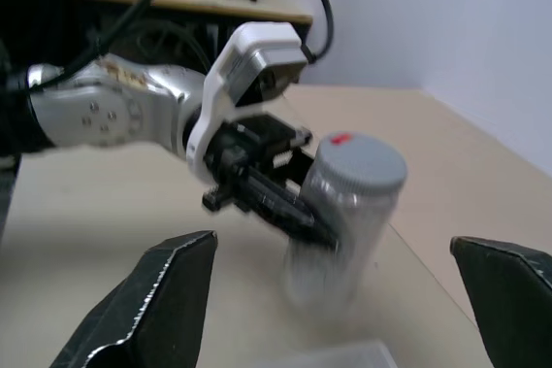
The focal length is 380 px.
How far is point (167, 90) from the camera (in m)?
0.27
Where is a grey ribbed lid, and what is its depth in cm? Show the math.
Location: (361, 164)
Endpoints: (315, 157), (406, 170)
Span in pixels = √((406 - 315)² + (170 - 157)²) = 92 px
Real span ≈ 5.6 cm
Depth = focal length × real span / span in pixels = 380 × 5.6 / 92 = 23.1 cm
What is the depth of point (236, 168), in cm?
24.2
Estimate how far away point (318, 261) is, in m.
0.25
